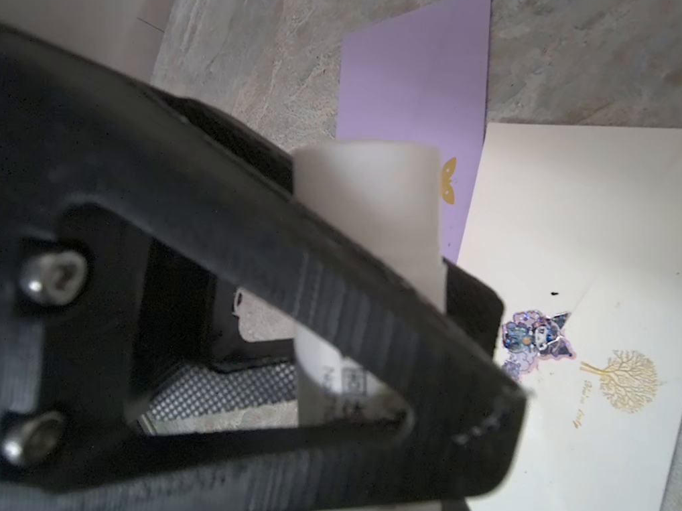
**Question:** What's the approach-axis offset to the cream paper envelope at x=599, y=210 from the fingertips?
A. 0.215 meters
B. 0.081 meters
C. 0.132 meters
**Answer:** C.

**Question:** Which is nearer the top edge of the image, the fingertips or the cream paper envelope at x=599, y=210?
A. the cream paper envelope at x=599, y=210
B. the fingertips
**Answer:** A.

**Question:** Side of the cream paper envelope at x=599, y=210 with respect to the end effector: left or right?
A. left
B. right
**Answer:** B.

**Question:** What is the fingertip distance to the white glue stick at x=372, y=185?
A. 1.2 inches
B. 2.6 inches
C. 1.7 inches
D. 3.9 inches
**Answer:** B.

